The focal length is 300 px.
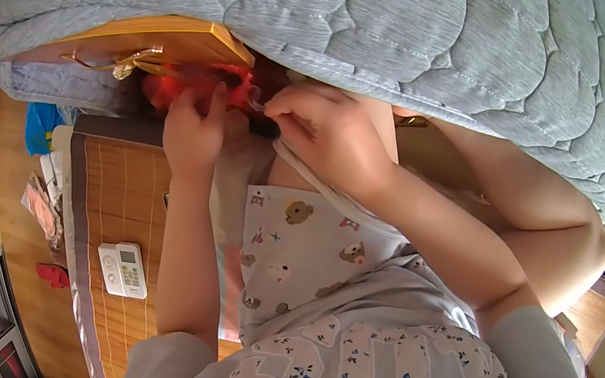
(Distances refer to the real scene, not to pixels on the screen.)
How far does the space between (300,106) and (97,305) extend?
2.253ft

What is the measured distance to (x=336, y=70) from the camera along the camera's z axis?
231mm

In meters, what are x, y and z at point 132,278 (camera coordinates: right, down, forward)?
(-0.354, 0.179, 0.531)

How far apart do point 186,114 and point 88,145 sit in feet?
0.93

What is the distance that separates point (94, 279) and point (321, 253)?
543 mm

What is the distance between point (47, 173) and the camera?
83.1cm

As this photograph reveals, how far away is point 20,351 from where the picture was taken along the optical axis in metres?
0.98

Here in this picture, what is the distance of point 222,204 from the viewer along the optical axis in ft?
1.47

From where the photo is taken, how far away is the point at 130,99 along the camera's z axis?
482 mm

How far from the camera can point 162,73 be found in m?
0.29

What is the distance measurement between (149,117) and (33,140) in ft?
2.25

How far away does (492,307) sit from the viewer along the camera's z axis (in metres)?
0.28

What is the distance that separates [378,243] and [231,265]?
24.4cm

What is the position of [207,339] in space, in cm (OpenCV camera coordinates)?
(-12.9, 20.8, 36.2)

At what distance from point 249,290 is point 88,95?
41.4 centimetres

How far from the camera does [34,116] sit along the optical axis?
70.8cm

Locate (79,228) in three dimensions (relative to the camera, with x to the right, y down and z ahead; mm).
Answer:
(-481, 69, 515)

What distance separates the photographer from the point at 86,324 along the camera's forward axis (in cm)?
57.9
